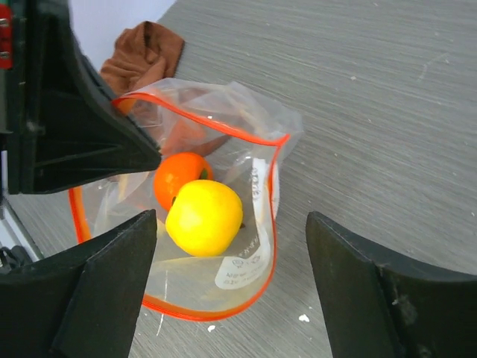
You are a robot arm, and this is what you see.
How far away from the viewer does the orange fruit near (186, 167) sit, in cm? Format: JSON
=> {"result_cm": 34.6}
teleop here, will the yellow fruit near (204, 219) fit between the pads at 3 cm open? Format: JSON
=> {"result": false}
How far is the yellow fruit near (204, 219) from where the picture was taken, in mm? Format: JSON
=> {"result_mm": 277}
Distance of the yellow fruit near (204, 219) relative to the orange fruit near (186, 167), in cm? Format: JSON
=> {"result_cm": 9.2}
